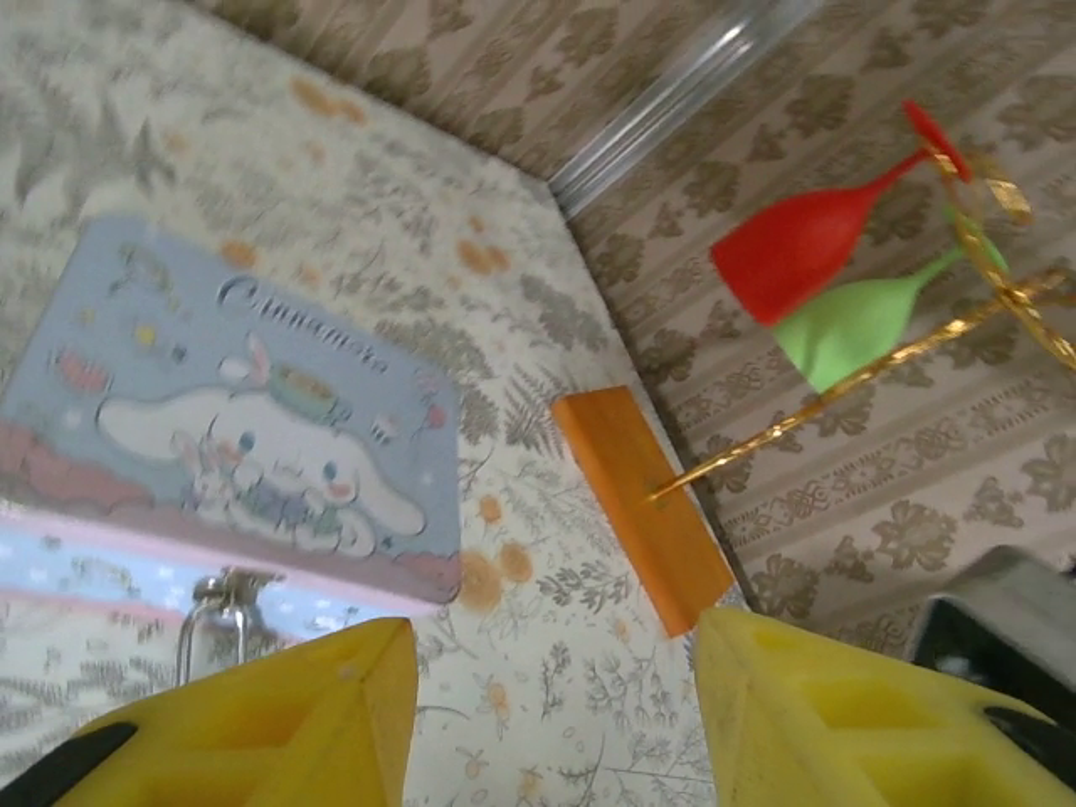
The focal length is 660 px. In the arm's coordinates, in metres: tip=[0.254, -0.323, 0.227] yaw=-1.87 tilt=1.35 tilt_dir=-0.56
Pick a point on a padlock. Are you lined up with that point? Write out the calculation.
Padlock: at (214, 585)
Where the gripper would land if it went straight down: below the picture
Error right in the picture ≈ 0.006 m
Error up in the picture ≈ 0.077 m
Picture right, in the arm's axes = (cos(yaw), sin(yaw)) = (cos(-1.87), sin(-1.87)) = (-0.295, -0.956)
Picture up, in the arm's axes = (-sin(yaw), cos(yaw)) = (0.956, -0.295)
Move = error right × picture right + error up × picture up = 0.006 × (-0.295, -0.956) + 0.077 × (0.956, -0.295) = (0.072, -0.028) m
Goal = tip + move = (0.254, -0.323) + (0.072, -0.028) = (0.326, -0.351) m
Length of the move = √(0.072² + (-0.028)²) = 0.077 m
Lined up (within 0.02 m)? 0.077 ≥ 0.02, so no
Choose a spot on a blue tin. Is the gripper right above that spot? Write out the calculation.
Blue tin: at (217, 404)
Where the gripper would land if it went straight down: below the picture
Error right in the picture ≈ -0.025 m
Error up in the picture ≈ 0.128 m
Picture right, in the arm's axes = (cos(yaw), sin(yaw)) = (cos(-1.87), sin(-1.87)) = (-0.295, -0.956)
Picture up, in the arm's axes = (-sin(yaw), cos(yaw)) = (0.956, -0.295)
Move = error right × picture right + error up × picture up = -0.025 × (-0.295, -0.956) + 0.128 × (0.956, -0.295) = (0.130, -0.014) m
Goal = tip + move = (0.254, -0.323) + (0.130, -0.014) = (0.384, -0.337) m
Length of the move = √(0.130² + (-0.014)²) = 0.131 m
Lined up (within 0.02 m)? 0.131 ≥ 0.02, so no
